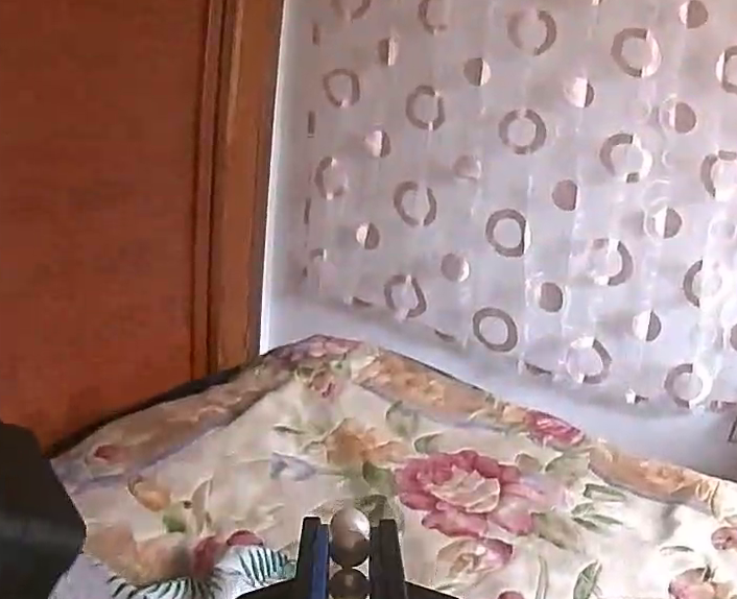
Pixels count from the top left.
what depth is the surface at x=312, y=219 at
About 2.31 m
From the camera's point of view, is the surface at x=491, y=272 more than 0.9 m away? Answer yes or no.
Yes
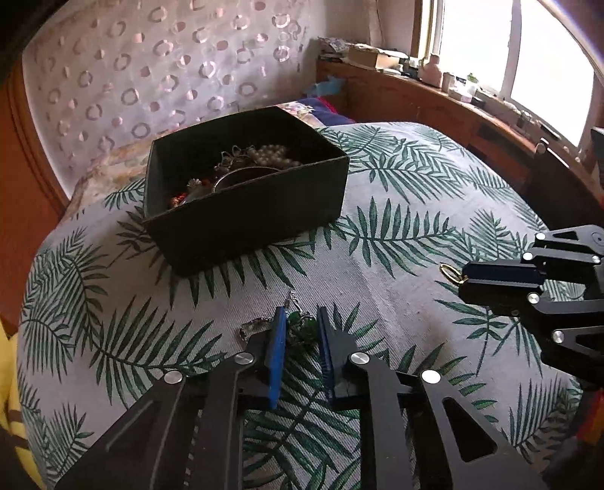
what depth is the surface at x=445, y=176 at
About 0.23 m
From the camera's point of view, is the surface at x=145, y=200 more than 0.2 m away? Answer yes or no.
No
